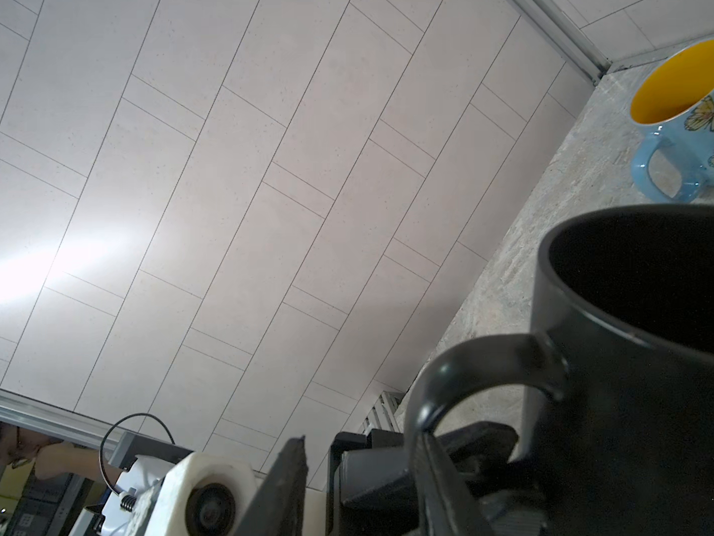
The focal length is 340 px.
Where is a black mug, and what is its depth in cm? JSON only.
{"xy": [684, 361], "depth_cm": 6.3}
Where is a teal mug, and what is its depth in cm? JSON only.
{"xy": [707, 112], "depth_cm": 30.0}
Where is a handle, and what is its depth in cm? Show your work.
Pixel: (654, 142)
Edges: (643, 193), (680, 157)
Size in pixels = sqrt((680 - 643)^2 + (193 - 157)^2) = 52 px
Actual size ≈ 5.3 cm
Depth = focal length * actual size / size in pixels = 340 * 5.3 / 52 = 34.7 cm
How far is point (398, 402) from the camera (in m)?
0.743
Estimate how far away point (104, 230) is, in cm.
58.8
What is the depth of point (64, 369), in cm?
63.9
